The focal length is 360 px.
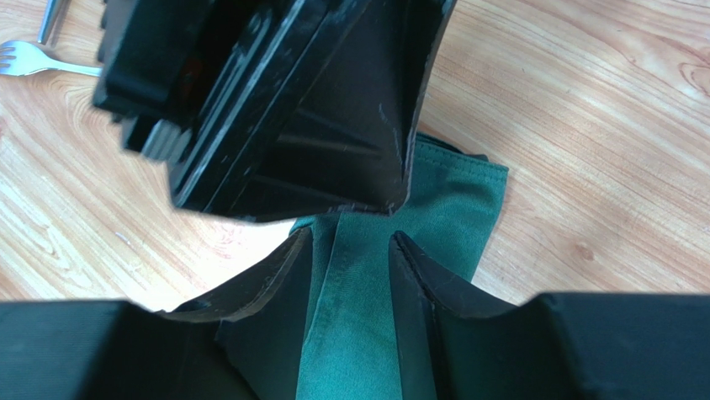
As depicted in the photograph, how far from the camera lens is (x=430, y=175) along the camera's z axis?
0.577ft

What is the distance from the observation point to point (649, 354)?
0.03 meters

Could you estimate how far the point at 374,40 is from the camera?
0.08 m

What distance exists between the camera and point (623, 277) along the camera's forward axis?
16.9 cm

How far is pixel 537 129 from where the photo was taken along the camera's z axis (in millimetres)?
181

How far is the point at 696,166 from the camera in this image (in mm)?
167

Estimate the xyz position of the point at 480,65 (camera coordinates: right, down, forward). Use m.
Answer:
(0.066, -0.070, 0.189)

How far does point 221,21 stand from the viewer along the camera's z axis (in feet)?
0.24

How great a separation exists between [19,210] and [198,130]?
10.05 inches

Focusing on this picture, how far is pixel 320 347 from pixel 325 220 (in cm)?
6.2

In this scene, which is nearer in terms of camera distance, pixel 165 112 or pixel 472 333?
pixel 472 333

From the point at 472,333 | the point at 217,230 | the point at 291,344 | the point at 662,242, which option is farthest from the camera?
the point at 217,230

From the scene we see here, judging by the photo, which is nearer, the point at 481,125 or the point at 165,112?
the point at 165,112

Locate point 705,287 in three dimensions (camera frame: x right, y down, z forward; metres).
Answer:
(0.156, 0.039, 0.163)

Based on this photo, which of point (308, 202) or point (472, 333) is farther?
point (308, 202)

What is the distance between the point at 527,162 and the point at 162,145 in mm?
166

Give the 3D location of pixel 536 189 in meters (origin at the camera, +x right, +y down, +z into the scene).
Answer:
(0.089, -0.005, 0.179)

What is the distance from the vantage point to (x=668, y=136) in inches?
6.70

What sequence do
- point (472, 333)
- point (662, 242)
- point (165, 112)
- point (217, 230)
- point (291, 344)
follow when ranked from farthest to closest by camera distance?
1. point (217, 230)
2. point (662, 242)
3. point (291, 344)
4. point (165, 112)
5. point (472, 333)

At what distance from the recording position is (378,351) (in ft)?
0.57

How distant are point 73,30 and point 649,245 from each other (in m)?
0.36

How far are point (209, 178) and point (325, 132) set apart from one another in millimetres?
33

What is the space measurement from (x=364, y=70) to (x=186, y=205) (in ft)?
0.16
